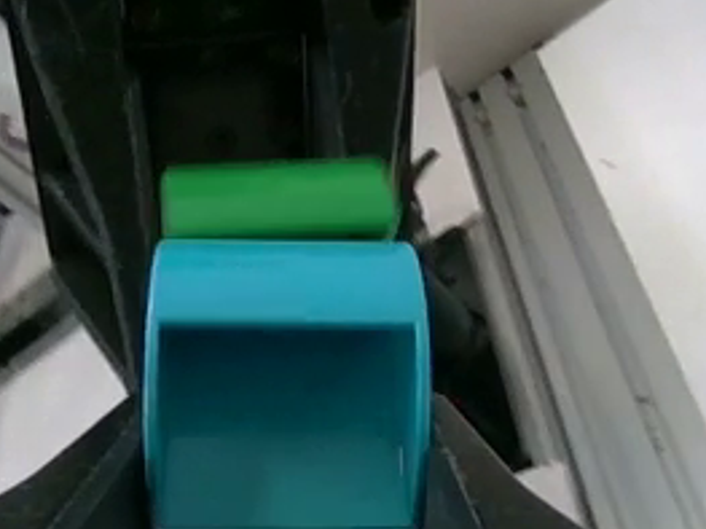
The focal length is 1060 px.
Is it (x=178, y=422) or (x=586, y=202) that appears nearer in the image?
(x=178, y=422)

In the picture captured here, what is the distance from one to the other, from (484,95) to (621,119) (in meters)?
0.16

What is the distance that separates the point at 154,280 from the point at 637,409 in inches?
16.69

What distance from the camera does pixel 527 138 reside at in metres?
0.71

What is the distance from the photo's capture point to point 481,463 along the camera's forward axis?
0.365 ft

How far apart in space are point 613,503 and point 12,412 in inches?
24.94

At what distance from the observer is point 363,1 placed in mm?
198

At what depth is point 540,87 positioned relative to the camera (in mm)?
735

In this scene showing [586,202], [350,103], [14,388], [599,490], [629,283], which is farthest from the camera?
[14,388]

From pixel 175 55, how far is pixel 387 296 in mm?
114

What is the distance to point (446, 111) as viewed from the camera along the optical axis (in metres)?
0.77

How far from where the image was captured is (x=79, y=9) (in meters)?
0.19

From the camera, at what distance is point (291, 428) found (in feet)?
0.39

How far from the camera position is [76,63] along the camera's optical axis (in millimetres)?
188

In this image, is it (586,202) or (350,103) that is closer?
(350,103)

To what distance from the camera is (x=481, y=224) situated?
67.1 cm

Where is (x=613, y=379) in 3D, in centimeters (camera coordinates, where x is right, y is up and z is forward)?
(13.0, -5.8, 52.9)

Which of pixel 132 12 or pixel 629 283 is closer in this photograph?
pixel 132 12

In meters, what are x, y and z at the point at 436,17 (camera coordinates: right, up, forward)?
(0.062, 0.184, 0.791)

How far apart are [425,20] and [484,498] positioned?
0.72 metres

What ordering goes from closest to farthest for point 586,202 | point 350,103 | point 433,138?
point 350,103 < point 586,202 < point 433,138

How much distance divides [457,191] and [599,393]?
0.21m

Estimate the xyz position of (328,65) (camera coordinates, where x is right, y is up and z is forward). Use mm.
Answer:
(-5, 37, 198)
